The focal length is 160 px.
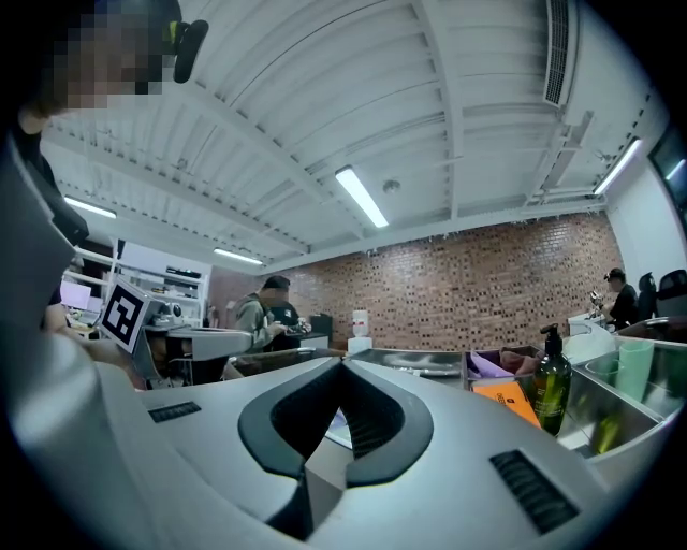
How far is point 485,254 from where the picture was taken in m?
2.707

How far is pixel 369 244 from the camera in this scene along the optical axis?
422.6cm

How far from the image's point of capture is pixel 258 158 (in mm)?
2111

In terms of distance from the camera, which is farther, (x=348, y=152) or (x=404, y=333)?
(x=404, y=333)

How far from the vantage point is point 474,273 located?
9.132 feet

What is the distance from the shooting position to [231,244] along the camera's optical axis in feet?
16.811

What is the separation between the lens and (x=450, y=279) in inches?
119.67

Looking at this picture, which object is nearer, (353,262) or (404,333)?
(404,333)

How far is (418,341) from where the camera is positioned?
3152mm

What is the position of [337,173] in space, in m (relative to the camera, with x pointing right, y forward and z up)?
(0.002, 1.830, 1.312)

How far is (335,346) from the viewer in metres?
4.176

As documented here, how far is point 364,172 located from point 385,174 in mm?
381

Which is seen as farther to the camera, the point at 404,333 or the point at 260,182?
the point at 404,333

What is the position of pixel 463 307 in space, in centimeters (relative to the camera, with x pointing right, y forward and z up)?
(256.3, 280.4, -60.3)

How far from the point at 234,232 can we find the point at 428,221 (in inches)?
213.47

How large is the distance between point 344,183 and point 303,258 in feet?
12.365

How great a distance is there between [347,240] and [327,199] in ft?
6.624
